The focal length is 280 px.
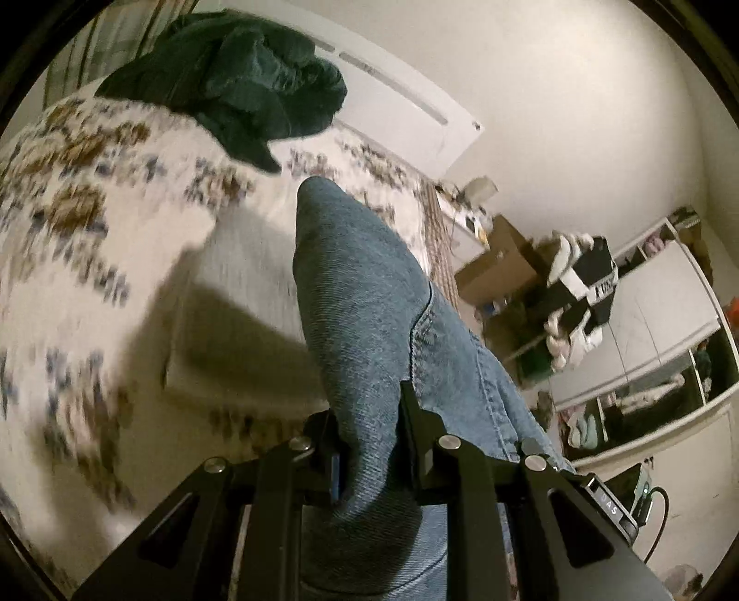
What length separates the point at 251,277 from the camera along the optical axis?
0.308 meters

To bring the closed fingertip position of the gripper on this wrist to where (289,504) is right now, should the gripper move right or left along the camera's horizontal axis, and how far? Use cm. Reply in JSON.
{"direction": "left", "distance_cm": 2.0}

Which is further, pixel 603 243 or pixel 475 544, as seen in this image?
pixel 603 243

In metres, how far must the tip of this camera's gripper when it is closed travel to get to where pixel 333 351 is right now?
0.036

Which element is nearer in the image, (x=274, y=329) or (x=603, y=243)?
(x=274, y=329)

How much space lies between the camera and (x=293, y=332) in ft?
1.012

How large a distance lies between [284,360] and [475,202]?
5.700 feet

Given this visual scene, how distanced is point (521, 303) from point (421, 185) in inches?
43.59

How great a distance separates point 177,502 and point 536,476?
0.100 metres

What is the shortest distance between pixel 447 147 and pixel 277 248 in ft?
4.744

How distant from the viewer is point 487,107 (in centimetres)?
117.3

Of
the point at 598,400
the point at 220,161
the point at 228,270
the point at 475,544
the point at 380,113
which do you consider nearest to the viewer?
the point at 475,544

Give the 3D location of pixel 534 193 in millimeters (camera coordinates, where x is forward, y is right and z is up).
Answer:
(1608, 1142, 829)

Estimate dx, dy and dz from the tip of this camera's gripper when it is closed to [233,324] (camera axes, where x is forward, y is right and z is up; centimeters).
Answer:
(14.3, -14.7, 2.1)

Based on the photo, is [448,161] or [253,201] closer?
[253,201]

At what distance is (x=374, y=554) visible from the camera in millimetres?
72

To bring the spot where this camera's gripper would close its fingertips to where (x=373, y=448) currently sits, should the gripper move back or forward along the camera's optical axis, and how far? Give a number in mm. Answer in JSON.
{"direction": "back", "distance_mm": 45}

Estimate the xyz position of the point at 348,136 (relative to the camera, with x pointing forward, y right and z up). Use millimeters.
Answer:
(1165, -110, 846)

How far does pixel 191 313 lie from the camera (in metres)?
0.251

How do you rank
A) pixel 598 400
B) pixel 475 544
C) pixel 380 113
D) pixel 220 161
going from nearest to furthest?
pixel 475 544 → pixel 220 161 → pixel 380 113 → pixel 598 400

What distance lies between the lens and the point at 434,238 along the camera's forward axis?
110.0cm

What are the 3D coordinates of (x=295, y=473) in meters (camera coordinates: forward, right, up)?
(0.070, -0.022, -0.047)

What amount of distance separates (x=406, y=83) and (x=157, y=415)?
64.12 inches

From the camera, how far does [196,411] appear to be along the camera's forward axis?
0.355 meters

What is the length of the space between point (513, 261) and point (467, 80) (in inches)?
45.29

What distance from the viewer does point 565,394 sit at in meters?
1.994

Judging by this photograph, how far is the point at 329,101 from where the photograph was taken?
1020 millimetres
